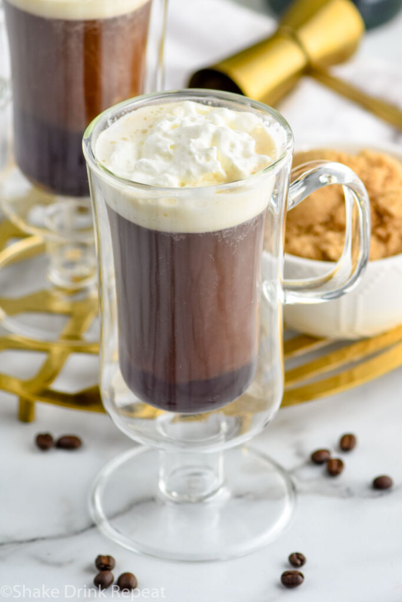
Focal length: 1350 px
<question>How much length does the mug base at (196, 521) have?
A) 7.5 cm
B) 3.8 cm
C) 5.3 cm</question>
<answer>A</answer>
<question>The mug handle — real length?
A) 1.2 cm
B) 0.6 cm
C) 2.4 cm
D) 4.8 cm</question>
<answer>D</answer>
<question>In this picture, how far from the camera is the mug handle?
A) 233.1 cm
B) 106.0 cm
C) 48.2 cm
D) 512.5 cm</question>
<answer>C</answer>
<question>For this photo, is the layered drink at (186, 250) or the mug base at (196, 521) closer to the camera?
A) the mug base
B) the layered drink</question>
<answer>B</answer>
